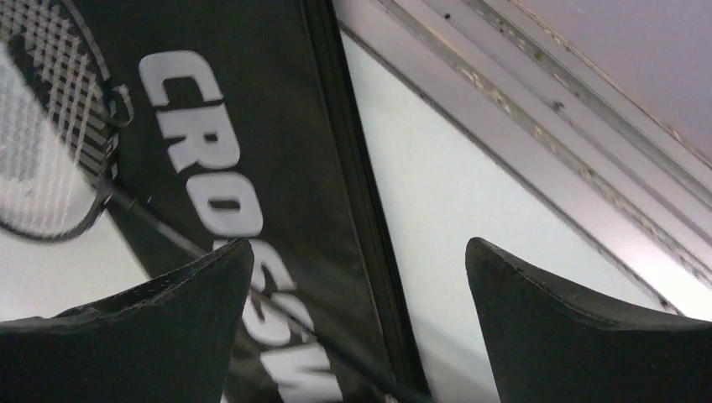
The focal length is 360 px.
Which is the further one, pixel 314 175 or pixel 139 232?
pixel 139 232

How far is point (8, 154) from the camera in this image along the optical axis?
0.275m

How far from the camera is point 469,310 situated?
228mm

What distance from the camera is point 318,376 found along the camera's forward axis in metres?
0.255

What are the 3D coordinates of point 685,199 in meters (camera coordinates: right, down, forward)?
(0.183, -0.002, 0.201)

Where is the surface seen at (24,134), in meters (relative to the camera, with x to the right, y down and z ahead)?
(-0.250, -0.050, 0.268)

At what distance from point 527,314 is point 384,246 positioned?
0.137 metres

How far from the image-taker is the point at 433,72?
0.696 ft

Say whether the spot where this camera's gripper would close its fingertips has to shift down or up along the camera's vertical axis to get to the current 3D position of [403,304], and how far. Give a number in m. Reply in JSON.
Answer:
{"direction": "down", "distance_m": 0.048}

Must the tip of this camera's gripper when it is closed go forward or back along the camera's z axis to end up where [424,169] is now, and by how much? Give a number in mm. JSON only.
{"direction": "forward", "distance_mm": 70}

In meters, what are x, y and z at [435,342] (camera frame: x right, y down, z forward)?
(0.050, 0.091, 0.235)

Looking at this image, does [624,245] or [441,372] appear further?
[441,372]

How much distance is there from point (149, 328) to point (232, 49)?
196 millimetres

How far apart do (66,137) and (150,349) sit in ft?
0.847

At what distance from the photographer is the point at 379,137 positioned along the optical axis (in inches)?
8.71

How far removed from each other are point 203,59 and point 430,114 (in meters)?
0.150

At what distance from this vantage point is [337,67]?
0.211m

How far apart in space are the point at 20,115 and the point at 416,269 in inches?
12.15

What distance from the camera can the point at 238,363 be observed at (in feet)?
0.874

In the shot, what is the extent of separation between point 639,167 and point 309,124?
0.193 m

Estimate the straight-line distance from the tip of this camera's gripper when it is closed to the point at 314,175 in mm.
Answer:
90

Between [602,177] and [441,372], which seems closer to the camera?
[602,177]

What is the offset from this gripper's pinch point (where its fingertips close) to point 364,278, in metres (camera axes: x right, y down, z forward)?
(0.004, 0.031, 0.083)

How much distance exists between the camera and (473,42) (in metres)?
0.208

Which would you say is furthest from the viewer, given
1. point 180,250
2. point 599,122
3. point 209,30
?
point 180,250

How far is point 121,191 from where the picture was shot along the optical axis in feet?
0.838

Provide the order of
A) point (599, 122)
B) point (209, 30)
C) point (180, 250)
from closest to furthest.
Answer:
point (599, 122)
point (209, 30)
point (180, 250)
